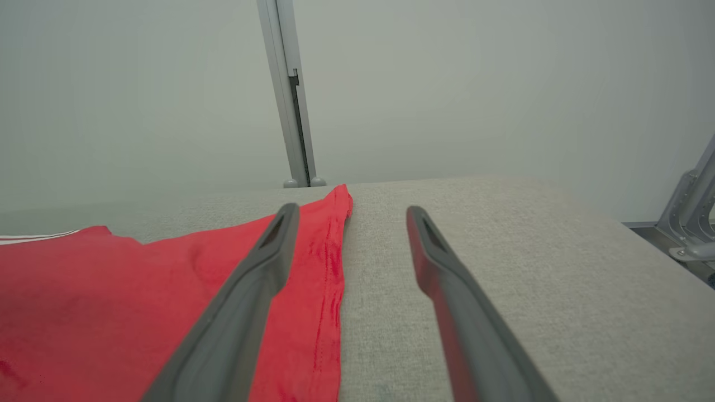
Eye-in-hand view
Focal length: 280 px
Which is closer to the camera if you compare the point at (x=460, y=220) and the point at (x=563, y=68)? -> The point at (x=460, y=220) sits closer.
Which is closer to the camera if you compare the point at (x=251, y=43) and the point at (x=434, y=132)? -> The point at (x=251, y=43) sits closer.
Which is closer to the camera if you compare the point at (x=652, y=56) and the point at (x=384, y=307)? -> The point at (x=384, y=307) sits closer.
